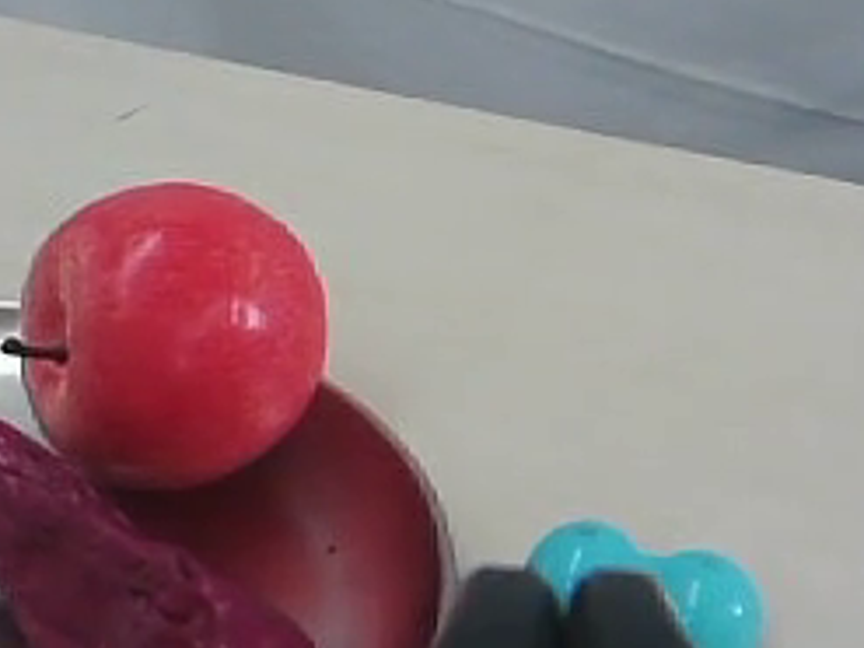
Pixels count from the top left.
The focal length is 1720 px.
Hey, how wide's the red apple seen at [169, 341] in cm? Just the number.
8
